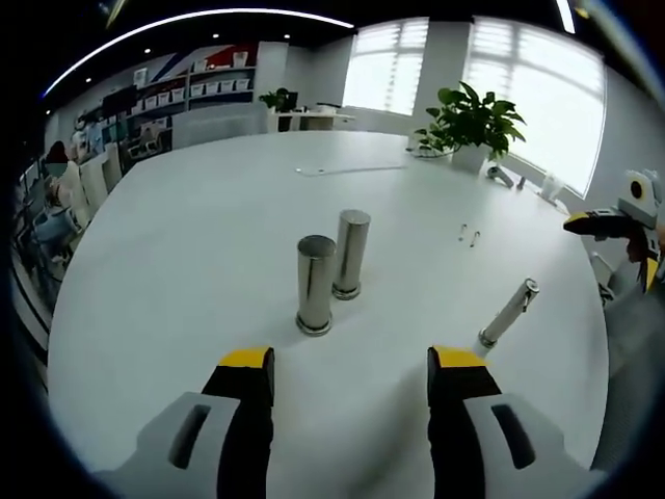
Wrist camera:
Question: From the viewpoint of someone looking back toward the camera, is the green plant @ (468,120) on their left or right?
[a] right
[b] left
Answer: b

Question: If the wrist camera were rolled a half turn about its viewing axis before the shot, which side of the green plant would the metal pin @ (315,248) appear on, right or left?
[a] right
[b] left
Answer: a

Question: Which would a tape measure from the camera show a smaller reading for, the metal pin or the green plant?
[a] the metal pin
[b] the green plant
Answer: a

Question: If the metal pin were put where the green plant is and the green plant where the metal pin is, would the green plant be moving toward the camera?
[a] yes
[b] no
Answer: a

